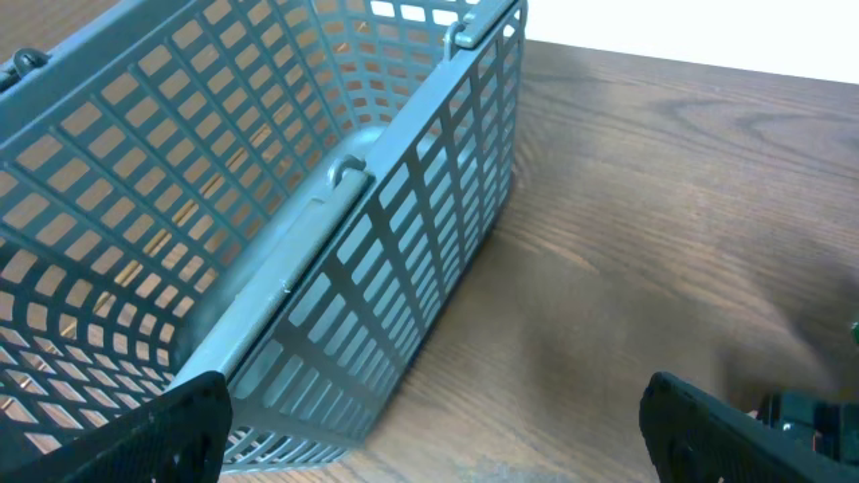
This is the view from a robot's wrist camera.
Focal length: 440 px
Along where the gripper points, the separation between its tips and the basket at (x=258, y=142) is 38.2 cm.
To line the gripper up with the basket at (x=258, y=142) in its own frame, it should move 18.3 cm to the left and 3.4 cm down.
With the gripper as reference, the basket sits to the left.
